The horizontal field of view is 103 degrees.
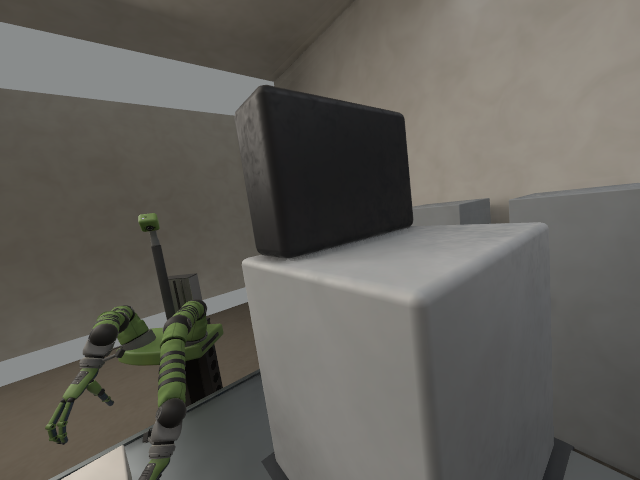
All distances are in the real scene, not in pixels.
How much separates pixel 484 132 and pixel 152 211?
5707mm

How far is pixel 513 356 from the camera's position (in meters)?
0.55

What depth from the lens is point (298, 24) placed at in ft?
11.15

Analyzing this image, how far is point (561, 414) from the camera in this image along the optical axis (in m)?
1.62

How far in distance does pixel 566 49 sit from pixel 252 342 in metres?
4.25

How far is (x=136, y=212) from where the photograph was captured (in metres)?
5.03

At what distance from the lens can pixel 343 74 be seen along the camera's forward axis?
3462mm

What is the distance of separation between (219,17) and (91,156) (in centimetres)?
349.2

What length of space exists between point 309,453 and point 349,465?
7.52 inches

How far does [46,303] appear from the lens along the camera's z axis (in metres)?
4.29

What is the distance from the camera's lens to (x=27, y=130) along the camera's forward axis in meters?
4.13

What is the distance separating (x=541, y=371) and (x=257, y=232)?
88.9 cm

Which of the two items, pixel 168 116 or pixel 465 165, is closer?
pixel 465 165

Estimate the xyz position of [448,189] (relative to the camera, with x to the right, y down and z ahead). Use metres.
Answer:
(1.341, -0.527, 2.656)

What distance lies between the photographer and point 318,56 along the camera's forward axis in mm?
3766

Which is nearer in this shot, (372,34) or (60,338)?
(372,34)

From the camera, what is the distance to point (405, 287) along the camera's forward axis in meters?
0.36

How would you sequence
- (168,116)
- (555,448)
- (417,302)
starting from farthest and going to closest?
1. (168,116)
2. (555,448)
3. (417,302)

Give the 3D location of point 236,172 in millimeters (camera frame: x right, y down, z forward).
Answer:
(-2047, -1655, 6237)

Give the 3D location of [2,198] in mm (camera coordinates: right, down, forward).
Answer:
(-4968, -649, 3981)

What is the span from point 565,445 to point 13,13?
539.9 centimetres

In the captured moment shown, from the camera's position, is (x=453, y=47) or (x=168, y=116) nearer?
(x=453, y=47)

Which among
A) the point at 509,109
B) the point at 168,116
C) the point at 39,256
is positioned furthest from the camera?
the point at 168,116
